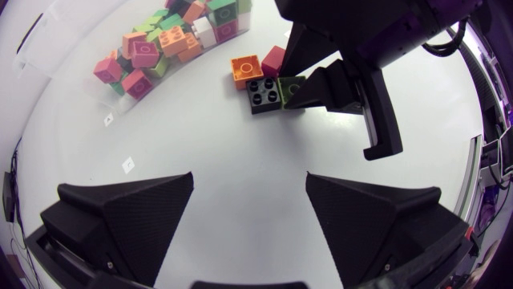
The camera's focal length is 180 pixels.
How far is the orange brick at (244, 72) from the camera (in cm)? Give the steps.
Actual size ≈ 3.2 cm
Edges: (233, 75), (261, 69)
Size in pixels = √((261 − 233)² + (75 − 69)²) = 29 px
Depth = focal length × actual size / size in pixels = 180 × 3.2 / 29 = 19.9 cm
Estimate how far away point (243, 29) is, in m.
0.231
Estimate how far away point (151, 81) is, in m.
0.198
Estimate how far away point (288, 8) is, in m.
0.061
